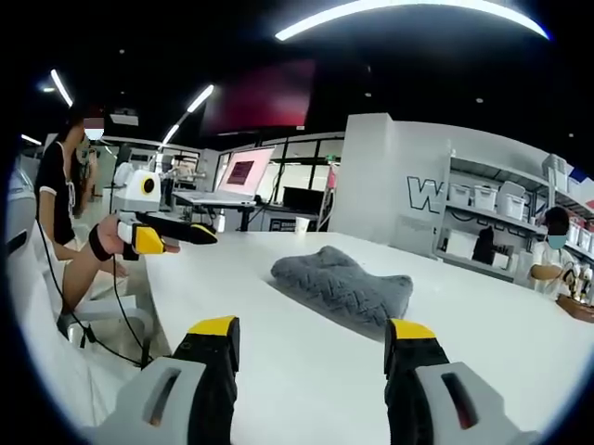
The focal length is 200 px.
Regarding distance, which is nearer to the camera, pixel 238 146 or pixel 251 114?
pixel 251 114

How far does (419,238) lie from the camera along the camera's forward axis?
2025 millimetres

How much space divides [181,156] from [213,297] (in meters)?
6.732

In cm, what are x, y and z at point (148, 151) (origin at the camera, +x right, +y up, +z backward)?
(-530.6, 268.2, -446.8)

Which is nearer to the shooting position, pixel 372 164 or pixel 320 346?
pixel 320 346

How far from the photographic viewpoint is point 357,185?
9.090 ft

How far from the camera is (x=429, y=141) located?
7.486ft

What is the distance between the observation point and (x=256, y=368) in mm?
157

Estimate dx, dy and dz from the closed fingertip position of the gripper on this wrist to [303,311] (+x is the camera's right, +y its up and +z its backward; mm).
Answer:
(-19, -70, -166)

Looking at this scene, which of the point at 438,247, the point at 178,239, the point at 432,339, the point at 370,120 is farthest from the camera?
the point at 370,120

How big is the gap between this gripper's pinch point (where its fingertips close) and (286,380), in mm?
98

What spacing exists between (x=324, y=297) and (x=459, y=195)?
7.583 feet

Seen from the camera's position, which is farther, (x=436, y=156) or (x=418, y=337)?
(x=436, y=156)

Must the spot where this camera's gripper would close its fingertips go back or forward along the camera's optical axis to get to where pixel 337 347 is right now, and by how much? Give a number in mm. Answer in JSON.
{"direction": "forward", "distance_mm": 88}

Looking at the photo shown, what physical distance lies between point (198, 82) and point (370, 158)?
3258 mm

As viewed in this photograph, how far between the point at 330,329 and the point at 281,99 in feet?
2.511

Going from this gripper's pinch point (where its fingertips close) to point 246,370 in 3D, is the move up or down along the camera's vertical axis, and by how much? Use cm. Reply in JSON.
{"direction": "down", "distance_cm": 8.1}

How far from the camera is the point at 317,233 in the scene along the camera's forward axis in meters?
1.172

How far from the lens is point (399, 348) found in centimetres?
6.9

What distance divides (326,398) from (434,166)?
2998 millimetres

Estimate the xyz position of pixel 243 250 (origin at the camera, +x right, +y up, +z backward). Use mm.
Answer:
(-188, -54, -545)

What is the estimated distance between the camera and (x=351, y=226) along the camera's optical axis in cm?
284.4

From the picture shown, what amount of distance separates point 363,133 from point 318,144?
1473 millimetres

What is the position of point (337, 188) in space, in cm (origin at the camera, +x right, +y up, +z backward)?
(44.3, 67.3, -296.3)

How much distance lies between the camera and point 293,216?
2721 millimetres

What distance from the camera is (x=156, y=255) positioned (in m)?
0.349

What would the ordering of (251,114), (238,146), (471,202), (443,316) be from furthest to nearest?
(238,146) → (471,202) → (251,114) → (443,316)
